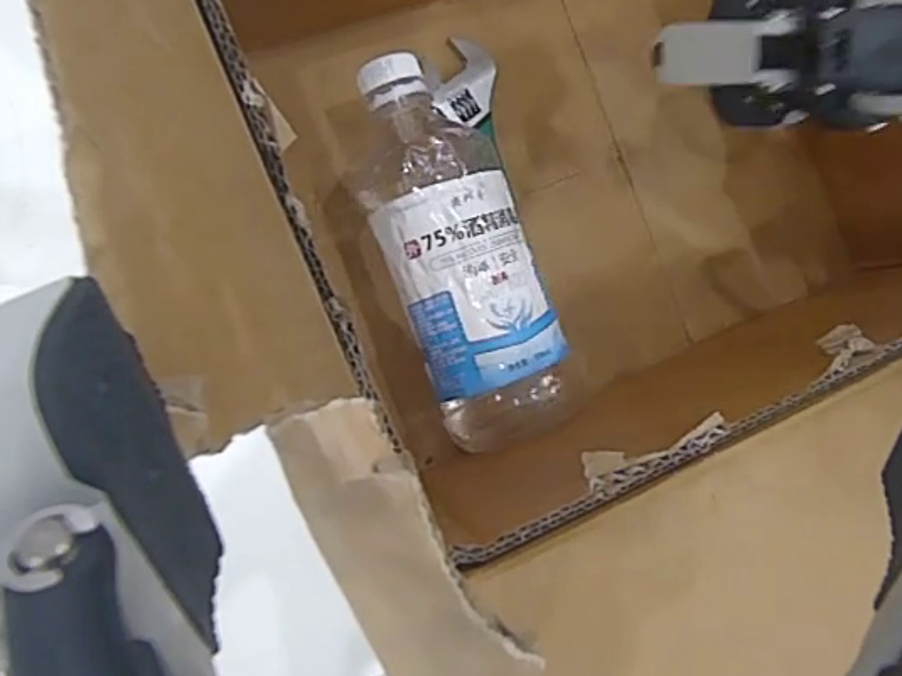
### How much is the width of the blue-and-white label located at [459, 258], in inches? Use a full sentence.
To fit around the blue-and-white label located at [459, 258], the fingers should spread 2.3 inches.

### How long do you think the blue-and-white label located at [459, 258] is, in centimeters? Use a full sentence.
Measured end to end, the blue-and-white label located at [459, 258] is approximately 9.1 centimeters.

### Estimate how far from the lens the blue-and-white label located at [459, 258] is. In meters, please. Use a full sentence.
Seen from the camera, the blue-and-white label located at [459, 258] lies at a depth of 0.347 meters.

